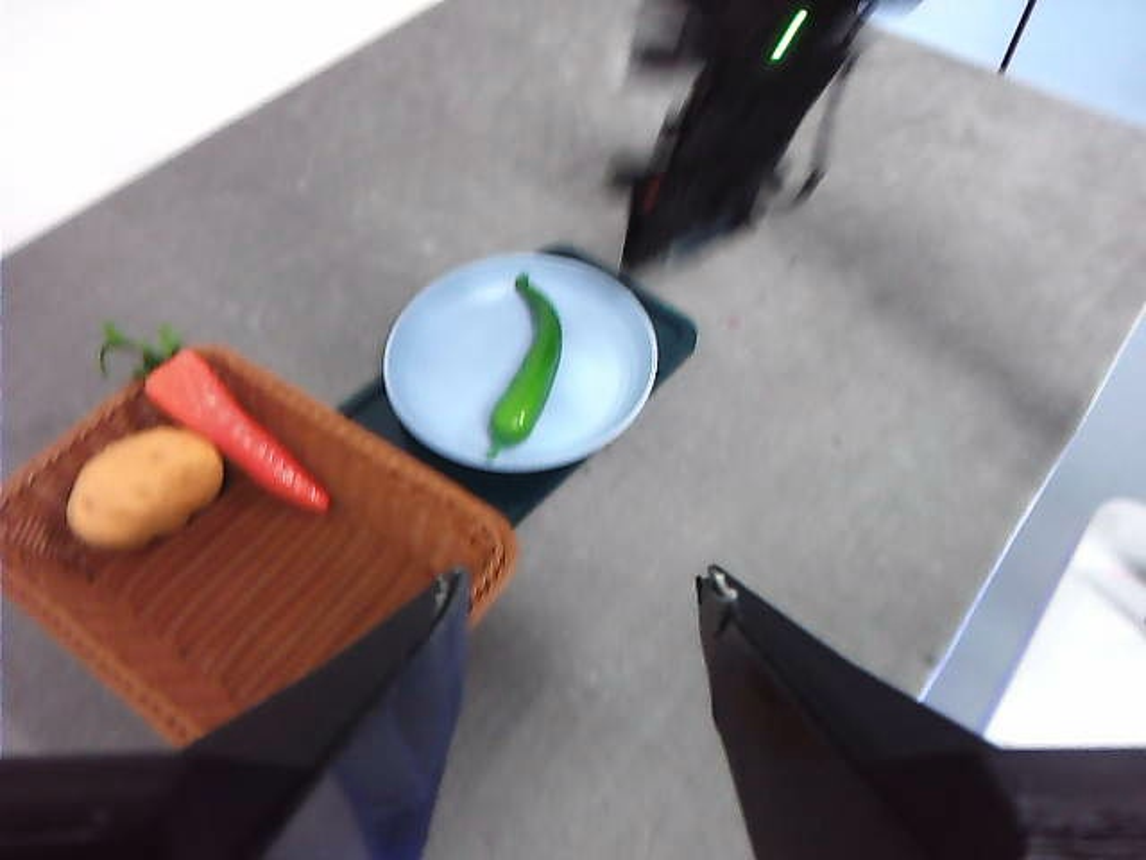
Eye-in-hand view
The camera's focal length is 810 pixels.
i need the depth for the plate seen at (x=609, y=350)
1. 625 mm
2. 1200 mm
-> 1
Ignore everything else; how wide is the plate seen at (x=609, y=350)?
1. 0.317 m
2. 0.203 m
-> 2
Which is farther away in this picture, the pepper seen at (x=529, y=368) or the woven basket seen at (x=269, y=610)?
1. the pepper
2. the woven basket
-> 1
